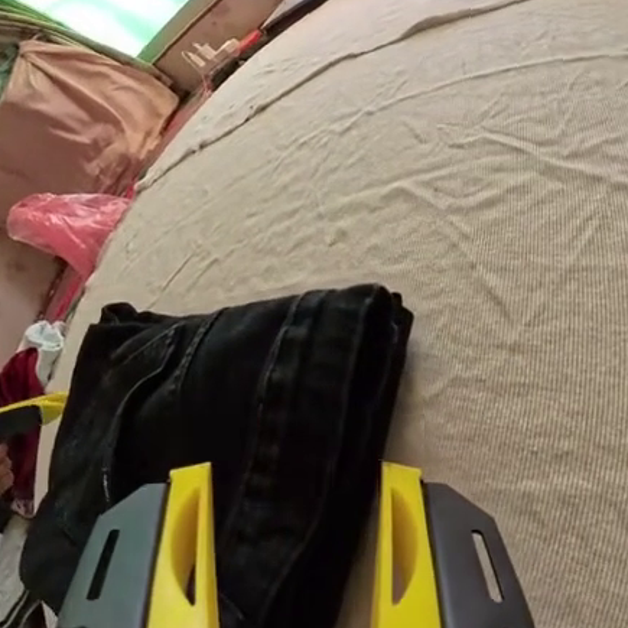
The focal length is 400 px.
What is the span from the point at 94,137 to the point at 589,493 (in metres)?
2.18

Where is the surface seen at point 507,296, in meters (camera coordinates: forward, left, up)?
(0.209, -0.102, 0.015)

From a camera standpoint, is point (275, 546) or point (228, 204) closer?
point (275, 546)

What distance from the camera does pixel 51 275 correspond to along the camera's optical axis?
222.4 cm

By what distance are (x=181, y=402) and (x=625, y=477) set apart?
231 mm

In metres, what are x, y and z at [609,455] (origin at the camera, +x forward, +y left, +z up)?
(0.136, -0.124, -0.046)

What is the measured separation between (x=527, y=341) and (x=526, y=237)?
0.226ft

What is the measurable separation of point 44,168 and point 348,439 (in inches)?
89.15

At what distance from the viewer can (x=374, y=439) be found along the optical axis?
19.1 cm

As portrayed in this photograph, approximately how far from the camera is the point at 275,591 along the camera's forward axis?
0.483 ft

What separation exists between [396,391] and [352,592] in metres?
0.10

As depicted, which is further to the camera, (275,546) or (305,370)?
(305,370)

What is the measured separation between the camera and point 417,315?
24.0 centimetres

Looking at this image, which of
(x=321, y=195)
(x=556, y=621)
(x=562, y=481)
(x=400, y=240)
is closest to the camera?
(x=556, y=621)

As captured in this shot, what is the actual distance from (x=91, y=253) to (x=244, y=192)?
832 millimetres

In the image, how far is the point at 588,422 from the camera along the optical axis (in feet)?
0.49

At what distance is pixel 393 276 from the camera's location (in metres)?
0.27

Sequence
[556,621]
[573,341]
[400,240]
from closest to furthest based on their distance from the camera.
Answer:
1. [556,621]
2. [573,341]
3. [400,240]

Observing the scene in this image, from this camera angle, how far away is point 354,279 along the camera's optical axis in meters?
0.29

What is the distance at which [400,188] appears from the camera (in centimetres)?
31.6

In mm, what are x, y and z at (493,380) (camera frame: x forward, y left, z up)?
(188, -88, -27)

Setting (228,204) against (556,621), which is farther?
(228,204)

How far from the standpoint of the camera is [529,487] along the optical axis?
0.15 m
